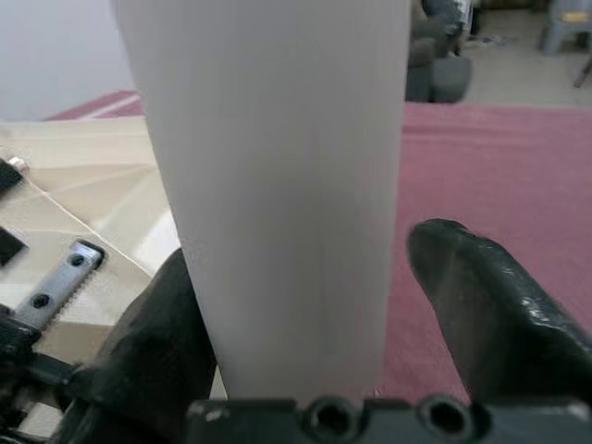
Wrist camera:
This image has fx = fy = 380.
the spot at pixel x=154, y=301 distance from viewpoint (centimetres): 6.7
the spot at pixel x=316, y=340 depth from viewpoint (centimetres): 6.6
lens-to-spot at pixel x=333, y=308 distance (centimetres): 6.4
